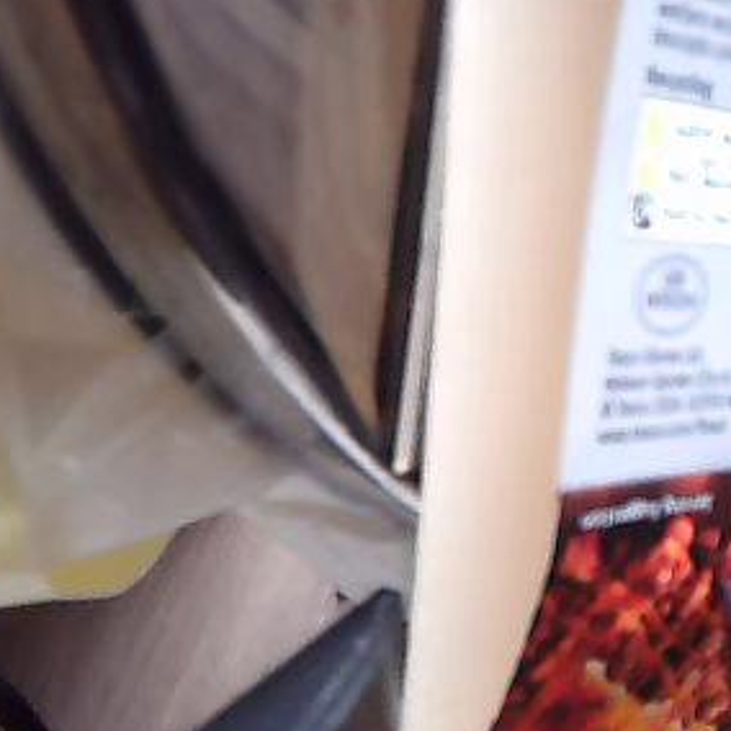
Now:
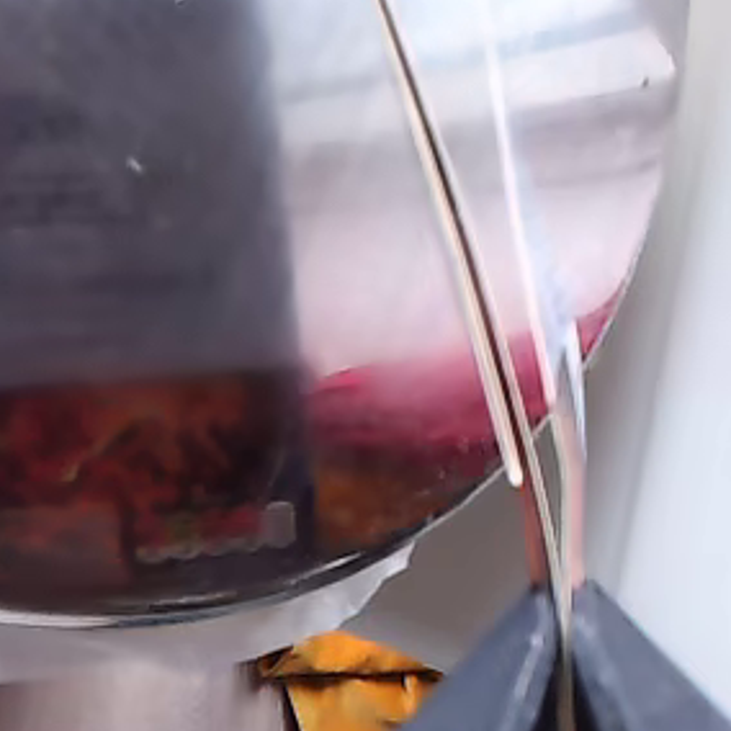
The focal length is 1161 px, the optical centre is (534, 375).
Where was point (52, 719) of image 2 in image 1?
[181, 616]
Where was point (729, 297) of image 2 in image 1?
out of view
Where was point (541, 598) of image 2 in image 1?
on the gripper
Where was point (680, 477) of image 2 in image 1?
out of view
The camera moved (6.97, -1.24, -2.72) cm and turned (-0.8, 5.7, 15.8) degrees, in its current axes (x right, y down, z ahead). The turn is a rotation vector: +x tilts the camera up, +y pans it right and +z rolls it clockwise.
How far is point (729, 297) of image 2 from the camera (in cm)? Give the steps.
Same point in image 1: out of view, so can't triangulate
Estimated depth ≈ 32.7 cm
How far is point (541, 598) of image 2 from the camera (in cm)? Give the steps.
Same point in image 1: it moves with the camera, so can't triangulate
Estimated depth ≈ 12.7 cm
